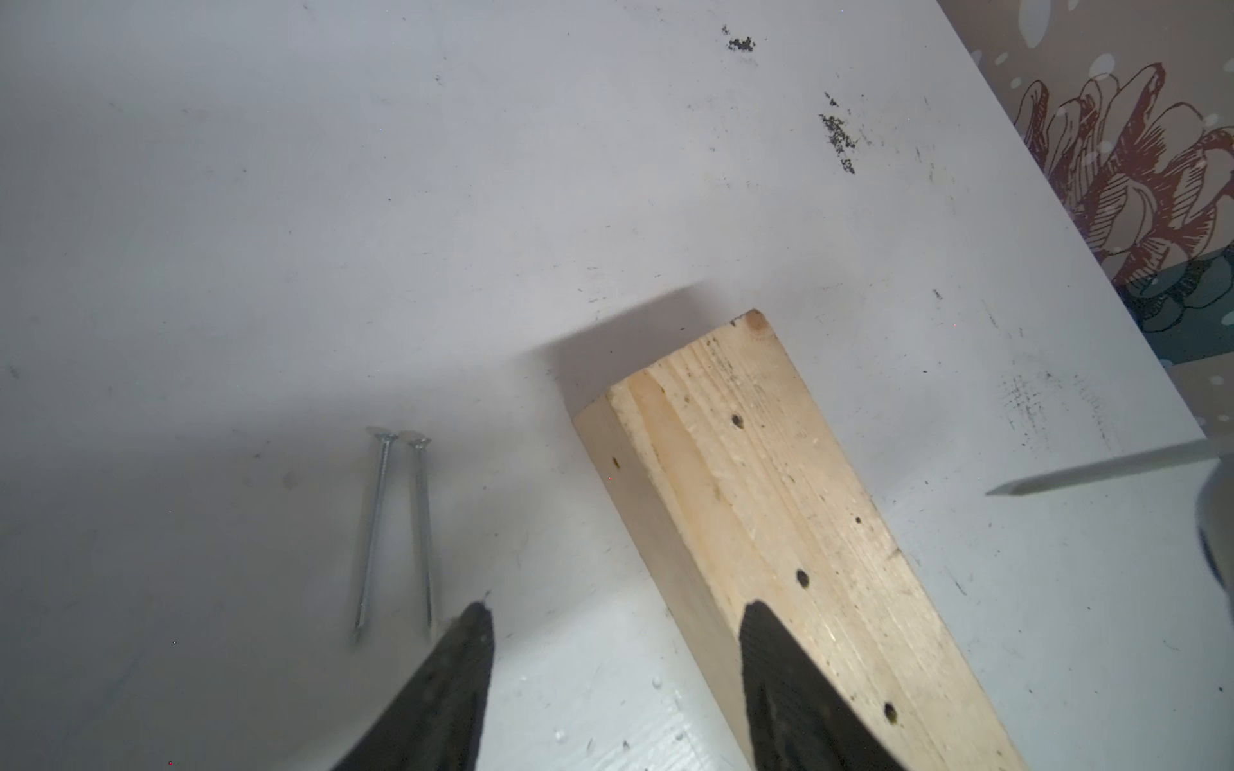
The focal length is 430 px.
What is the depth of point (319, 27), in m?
0.185
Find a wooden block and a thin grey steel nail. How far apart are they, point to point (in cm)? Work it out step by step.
Wooden block: pixel (752, 518), depth ≈ 14.3 cm
Thin grey steel nail: pixel (383, 437), depth ≈ 14.5 cm
Difference across the image ≈ 12.5 cm
Depth difference = 14.5 − 14.3 = 0.2 cm
Total distance = √(difference across the image² + depth difference²) = √(12.5² + 0.2²) = 12.5 cm
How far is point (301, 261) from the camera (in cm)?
15.4
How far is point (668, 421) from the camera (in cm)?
14.3
